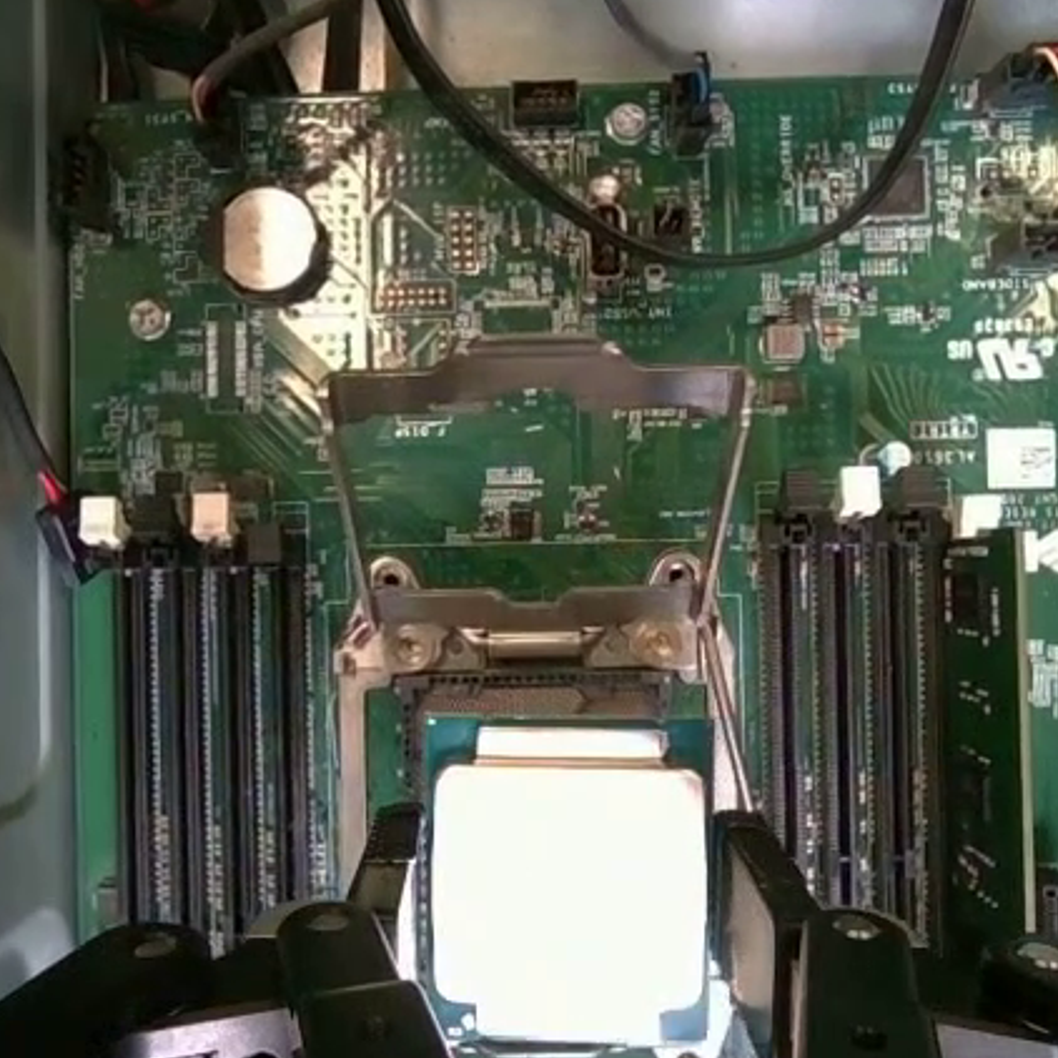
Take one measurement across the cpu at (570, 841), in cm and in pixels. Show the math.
Real span ≈ 4.4 cm
Opposite edges: (565, 1045), (574, 729)
Apparent span = sqrt((574 - 565)^2 + (1045 - 729)^2) = 316 px
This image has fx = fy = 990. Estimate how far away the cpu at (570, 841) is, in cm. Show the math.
Depth = focal length * real span / apparent span = 990 * 4.4 / 316 = 13.8 cm
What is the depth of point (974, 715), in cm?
17.2
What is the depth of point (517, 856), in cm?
13.9
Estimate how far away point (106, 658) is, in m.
0.191
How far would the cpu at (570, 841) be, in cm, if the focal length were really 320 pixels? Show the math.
Depth = focal length * real span / apparent span = 320 * 4.4 / 316 = 4.5 cm
